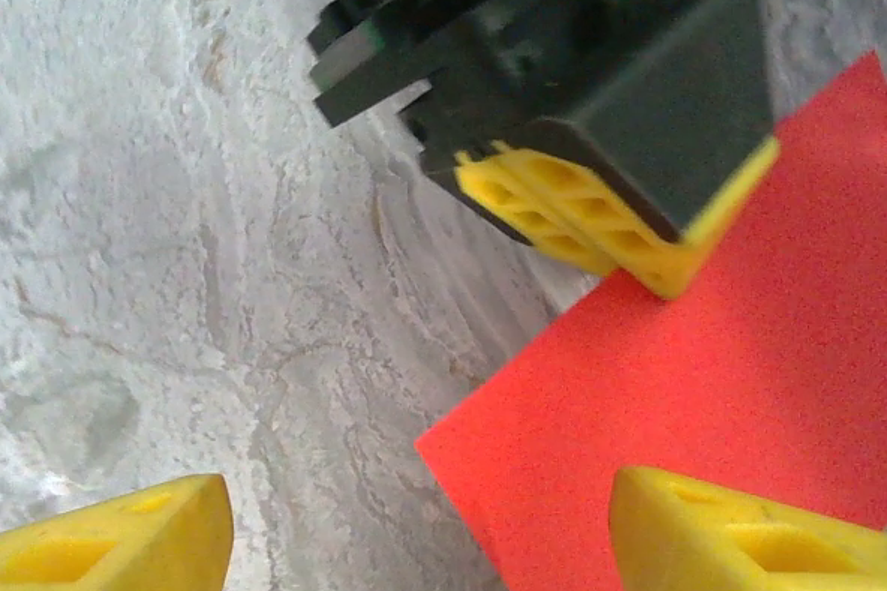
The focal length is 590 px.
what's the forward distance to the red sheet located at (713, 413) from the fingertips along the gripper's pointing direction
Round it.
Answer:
4 cm
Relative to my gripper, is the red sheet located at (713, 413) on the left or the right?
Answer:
right
